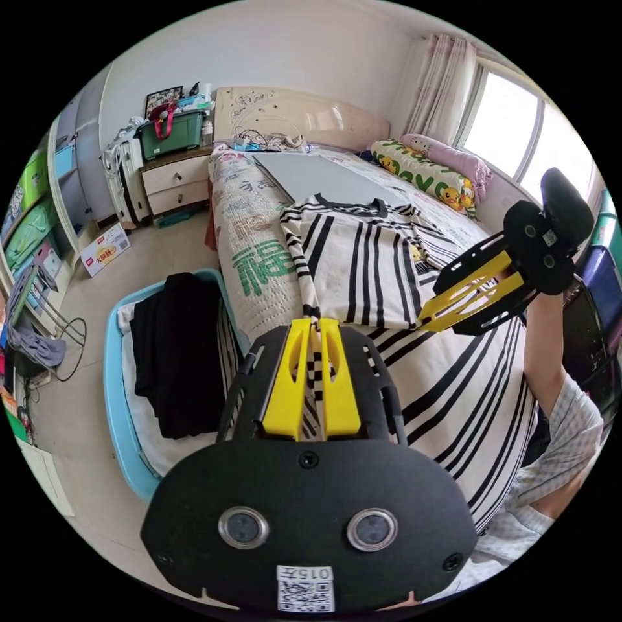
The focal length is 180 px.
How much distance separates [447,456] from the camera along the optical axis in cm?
13.9

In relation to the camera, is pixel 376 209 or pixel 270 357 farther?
pixel 376 209

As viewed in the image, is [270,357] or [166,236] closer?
[270,357]

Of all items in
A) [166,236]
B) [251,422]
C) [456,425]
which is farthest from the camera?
[166,236]

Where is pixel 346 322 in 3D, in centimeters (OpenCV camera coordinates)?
(4.5, 0.8, 23.7)

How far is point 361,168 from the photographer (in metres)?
1.103

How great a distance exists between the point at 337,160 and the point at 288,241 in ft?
4.650

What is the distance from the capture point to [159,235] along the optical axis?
113.5cm

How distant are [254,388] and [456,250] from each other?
0.636 metres

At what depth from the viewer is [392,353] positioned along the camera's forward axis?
0.717 feet

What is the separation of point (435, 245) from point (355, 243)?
0.276m

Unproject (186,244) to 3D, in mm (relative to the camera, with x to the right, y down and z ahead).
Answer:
(-937, -540, 1101)

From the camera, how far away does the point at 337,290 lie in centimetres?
26.2

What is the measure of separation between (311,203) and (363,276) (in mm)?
266

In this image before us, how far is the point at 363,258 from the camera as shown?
12.33 inches

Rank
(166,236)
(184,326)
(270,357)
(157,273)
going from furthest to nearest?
(166,236), (157,273), (184,326), (270,357)

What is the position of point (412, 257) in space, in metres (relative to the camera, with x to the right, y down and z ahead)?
(0.210, -0.125, 0.337)

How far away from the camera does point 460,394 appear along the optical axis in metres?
0.185

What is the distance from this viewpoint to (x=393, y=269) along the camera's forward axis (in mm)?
311

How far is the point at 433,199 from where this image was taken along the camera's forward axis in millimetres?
1054

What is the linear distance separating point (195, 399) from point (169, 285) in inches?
14.03

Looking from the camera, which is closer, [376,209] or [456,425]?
[456,425]

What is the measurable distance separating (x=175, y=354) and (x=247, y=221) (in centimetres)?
36.6
